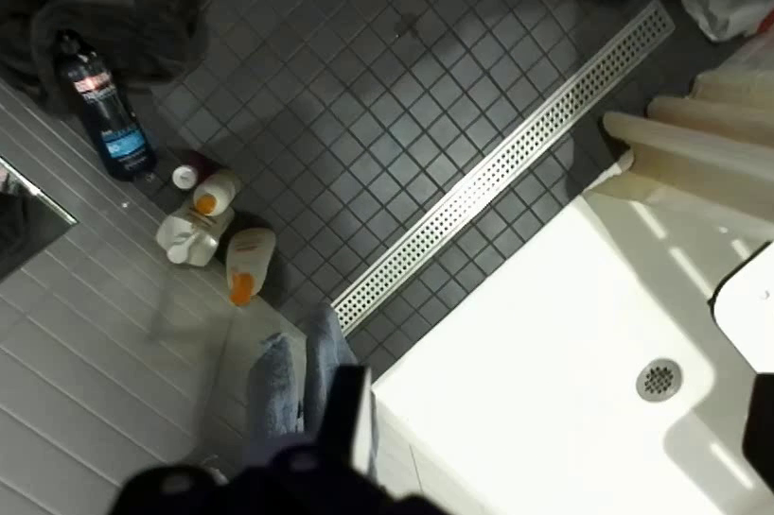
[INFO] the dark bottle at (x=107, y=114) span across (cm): 7
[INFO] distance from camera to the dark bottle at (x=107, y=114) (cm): 104
